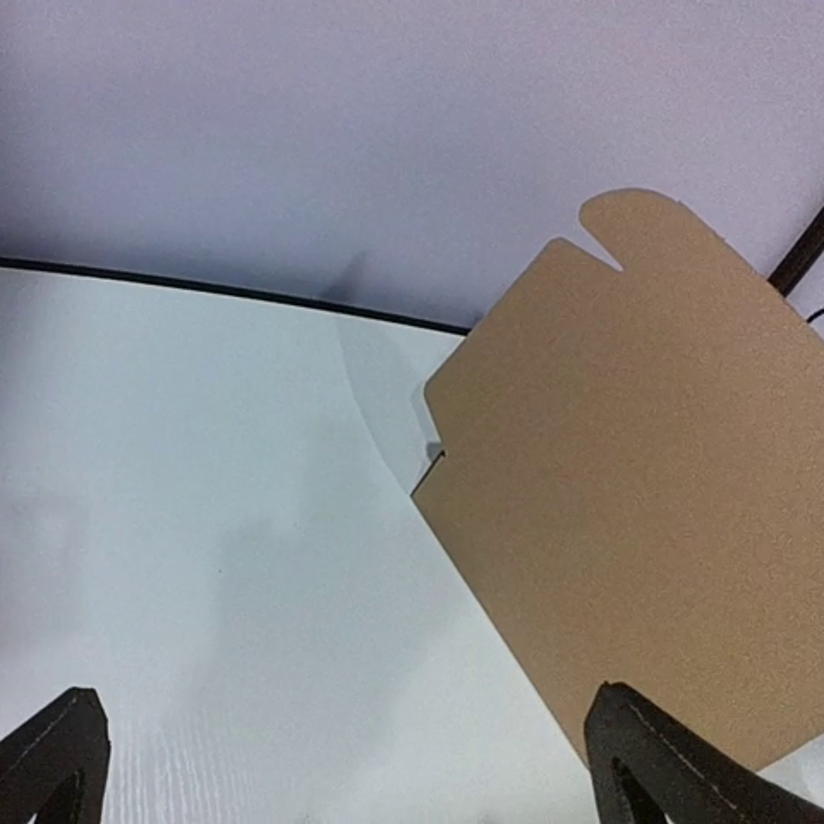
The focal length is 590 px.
| the brown die-cut cardboard paper box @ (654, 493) distance to camera | 31.7 cm. |
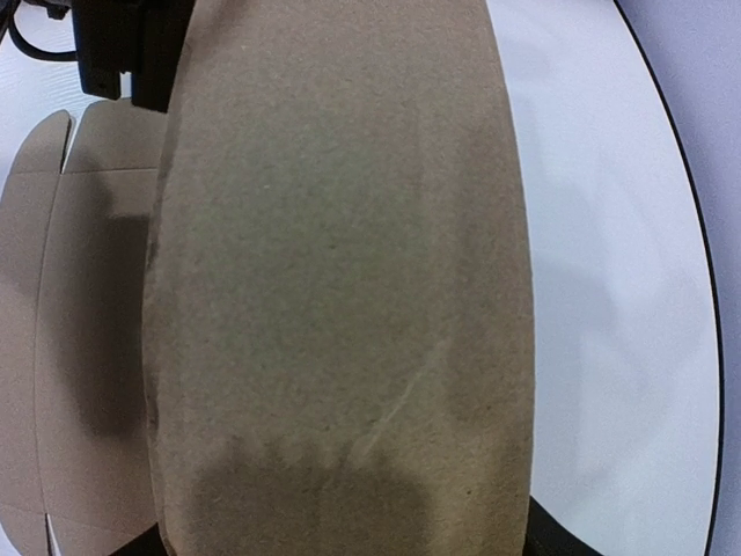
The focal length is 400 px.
| the brown die-cut cardboard paper box @ (75, 222) distance to camera | 22.2 cm. |
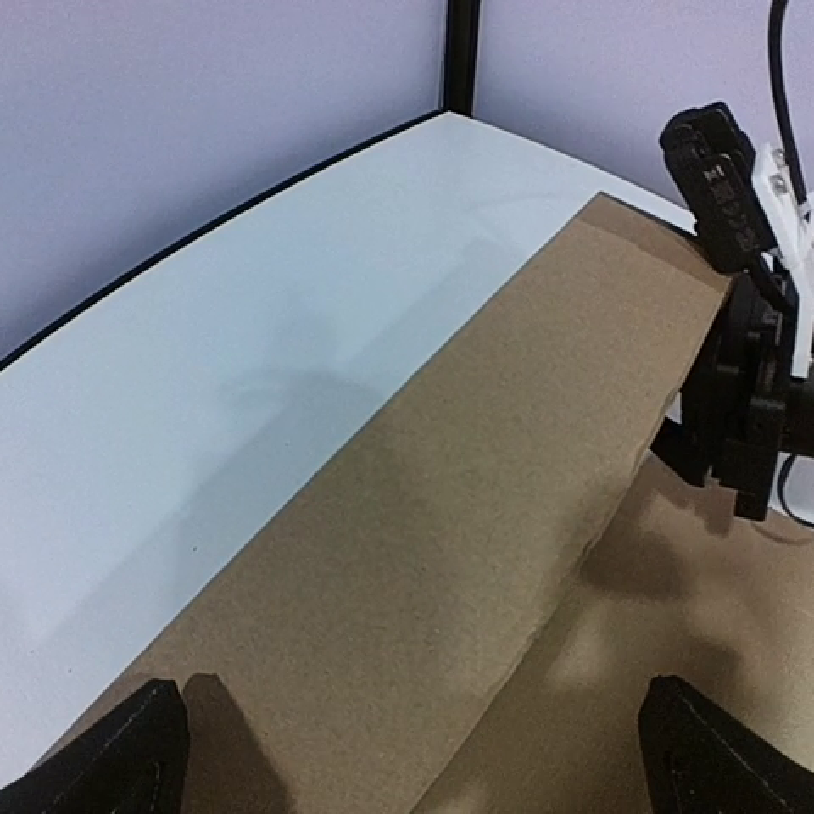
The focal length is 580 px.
| the brown die-cut cardboard paper box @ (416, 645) distance to camera | 11.1 cm. |
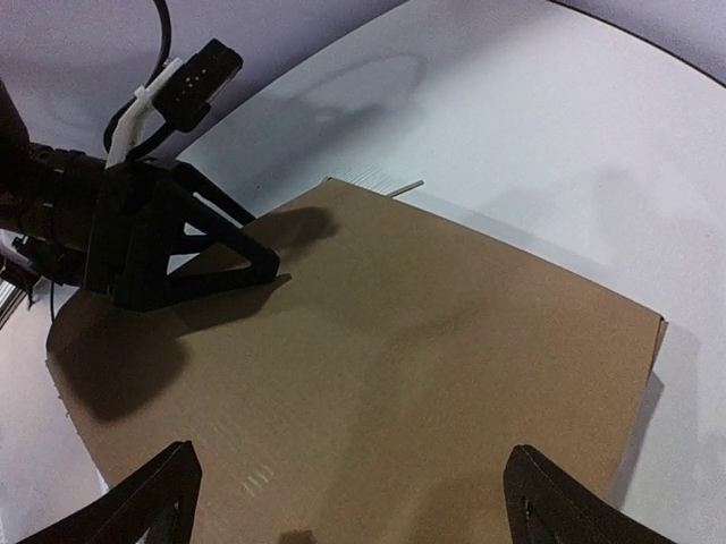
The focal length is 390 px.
| the cardboard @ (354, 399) distance to camera | 16.5 cm. |
